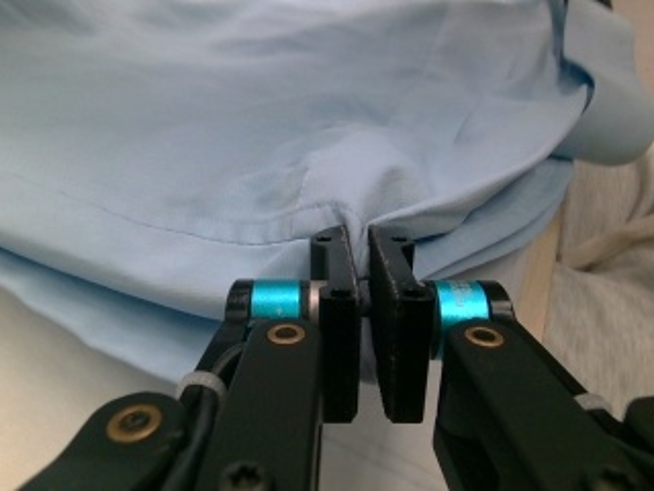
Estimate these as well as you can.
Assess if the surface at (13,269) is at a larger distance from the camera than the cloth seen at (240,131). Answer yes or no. No.
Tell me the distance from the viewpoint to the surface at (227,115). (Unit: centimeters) 20 cm.
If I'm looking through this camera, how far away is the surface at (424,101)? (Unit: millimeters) 216 mm.
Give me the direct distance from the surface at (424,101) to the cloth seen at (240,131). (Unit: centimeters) 9 cm.
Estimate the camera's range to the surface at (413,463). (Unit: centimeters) 12 cm.
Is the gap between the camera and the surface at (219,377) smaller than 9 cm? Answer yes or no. Yes.
